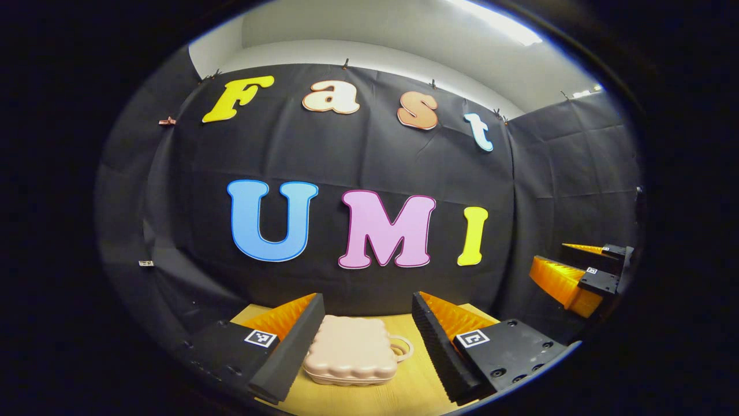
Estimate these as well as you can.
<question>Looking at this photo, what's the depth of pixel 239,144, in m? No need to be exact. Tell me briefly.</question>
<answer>From the lens, pixel 239,144 is about 0.52m away.</answer>
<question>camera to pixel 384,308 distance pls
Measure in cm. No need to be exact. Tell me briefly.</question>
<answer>Pixel 384,308 lies at roughly 69cm from the camera.</answer>
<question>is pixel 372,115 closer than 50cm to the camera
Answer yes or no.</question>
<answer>no</answer>
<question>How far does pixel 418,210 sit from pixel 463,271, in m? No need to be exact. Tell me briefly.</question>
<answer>Straight-line distance, pixel 463,271 to pixel 418,210: 0.41m.</answer>
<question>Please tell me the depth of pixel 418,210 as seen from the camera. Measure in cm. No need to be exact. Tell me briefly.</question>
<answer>Along the camera's viewing axis, pixel 418,210 is 68cm out.</answer>
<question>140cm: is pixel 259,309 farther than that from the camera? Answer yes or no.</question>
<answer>no</answer>
